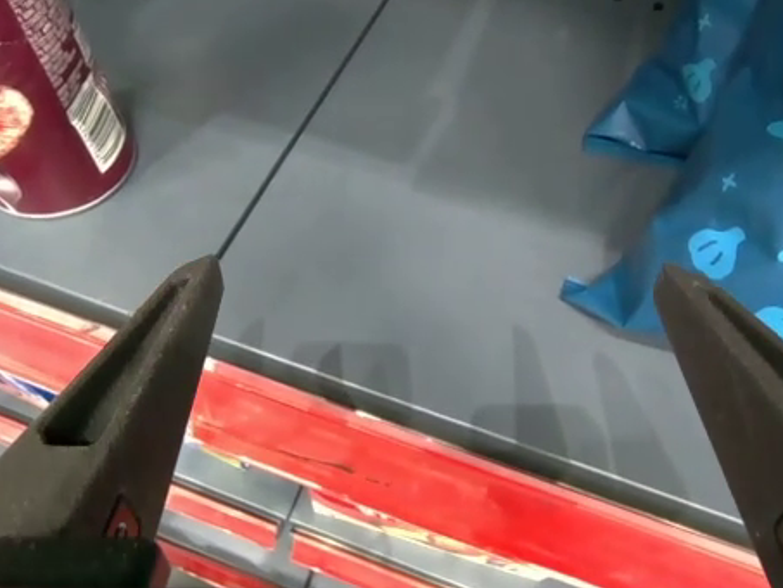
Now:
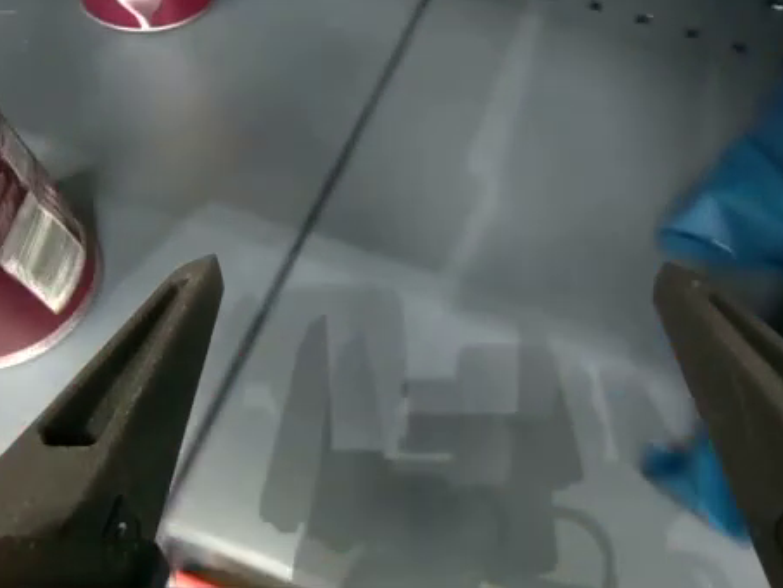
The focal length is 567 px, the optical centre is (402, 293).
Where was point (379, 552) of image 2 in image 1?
[350, 349]
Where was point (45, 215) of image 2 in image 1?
[100, 96]
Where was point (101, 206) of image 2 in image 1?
[137, 115]
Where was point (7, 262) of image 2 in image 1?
[74, 117]
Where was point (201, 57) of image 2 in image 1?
[215, 11]
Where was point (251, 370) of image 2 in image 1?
[253, 228]
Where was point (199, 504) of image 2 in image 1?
hidden
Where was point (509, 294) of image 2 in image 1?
[461, 182]
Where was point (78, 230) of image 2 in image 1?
[120, 117]
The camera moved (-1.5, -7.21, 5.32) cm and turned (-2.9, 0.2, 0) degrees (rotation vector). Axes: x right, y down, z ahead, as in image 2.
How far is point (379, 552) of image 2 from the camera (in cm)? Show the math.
Same point in image 1: (350, 349)
Lens distortion: small
Corrected for the turn = (350, 349) rotated by (2.9, -0.2, 0) degrees = (348, 320)
Shift in y = 320 − 552 = -232 px
Pixels from centre = 320 − 293 = 27 px
Depth = (focal length × move down − pixels from centre × move ahead) ÷ shift = (567 × (-7.21) − 27 × 5.32) ÷ (-232) = (-4088.07 − 143.64) ÷ (-232) = -4231.71 ÷ (-232) = 18.2 cm
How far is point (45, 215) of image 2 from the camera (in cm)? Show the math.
Same point in image 1: (100, 96)
Lens distortion: small
Corrected for the turn = (100, 96) rotated by (2.9, -0.2, 0) degrees = (92, 63)
Shift in y = 63 − 215 = -152 px
Pixels from centre = 63 − 293 = -230 px
Depth = (focal length × move down − pixels from centre × move ahead) ÷ shift = (567 × (-7.21) − (-230) × 5.32) ÷ (-152) = (-4088.07 − (-1223.6)) ÷ (-152) = -2864.47 ÷ (-152) = 18.8 cm
